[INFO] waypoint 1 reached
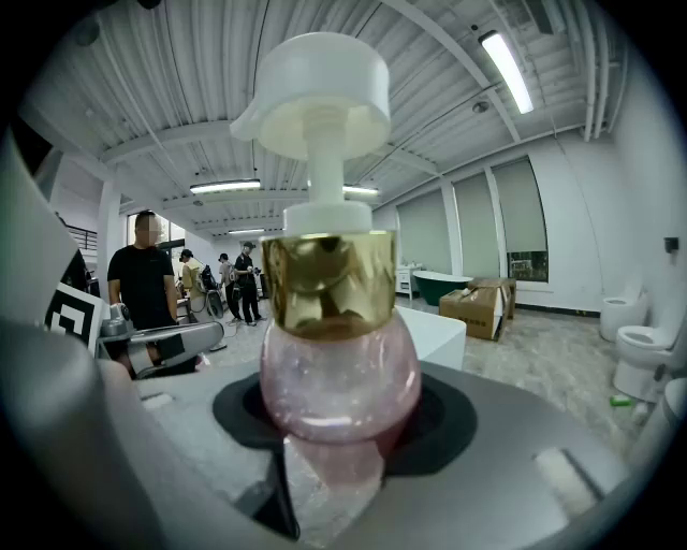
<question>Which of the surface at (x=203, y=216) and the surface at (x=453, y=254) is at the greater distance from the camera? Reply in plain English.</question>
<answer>The surface at (x=203, y=216).</answer>
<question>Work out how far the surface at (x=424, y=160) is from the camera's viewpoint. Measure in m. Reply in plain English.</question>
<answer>I'd estimate 2.60 m.</answer>
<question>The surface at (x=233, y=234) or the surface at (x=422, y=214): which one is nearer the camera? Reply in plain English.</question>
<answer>The closer one is the surface at (x=422, y=214).</answer>
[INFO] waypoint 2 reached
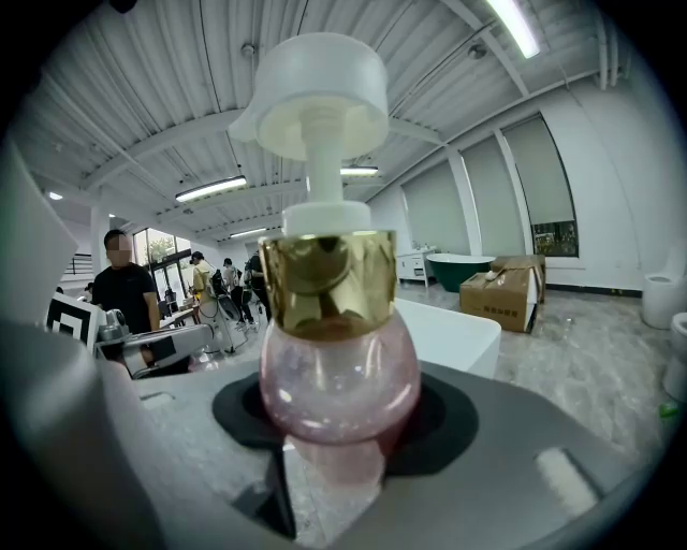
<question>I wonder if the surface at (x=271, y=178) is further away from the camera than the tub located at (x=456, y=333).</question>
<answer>Yes.</answer>
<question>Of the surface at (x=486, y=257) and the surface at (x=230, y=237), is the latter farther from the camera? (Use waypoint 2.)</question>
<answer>Yes.</answer>
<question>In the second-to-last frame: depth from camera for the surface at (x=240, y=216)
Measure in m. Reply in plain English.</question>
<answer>I'd say 4.41 m.</answer>
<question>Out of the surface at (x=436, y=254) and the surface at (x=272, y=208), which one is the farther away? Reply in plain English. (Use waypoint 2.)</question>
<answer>The surface at (x=272, y=208) is the farther one.</answer>
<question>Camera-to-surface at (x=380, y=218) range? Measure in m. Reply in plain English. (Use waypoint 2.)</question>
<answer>Close to 4.97 m.</answer>
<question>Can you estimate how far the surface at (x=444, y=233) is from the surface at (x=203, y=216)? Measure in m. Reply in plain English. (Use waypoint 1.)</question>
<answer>That's roughly 6.33 m.</answer>
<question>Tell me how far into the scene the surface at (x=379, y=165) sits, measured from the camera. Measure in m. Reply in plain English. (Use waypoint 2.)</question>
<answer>Estimated at 3.32 m.</answer>
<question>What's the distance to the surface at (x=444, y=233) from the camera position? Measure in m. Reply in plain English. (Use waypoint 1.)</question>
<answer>I'd estimate 3.25 m.</answer>
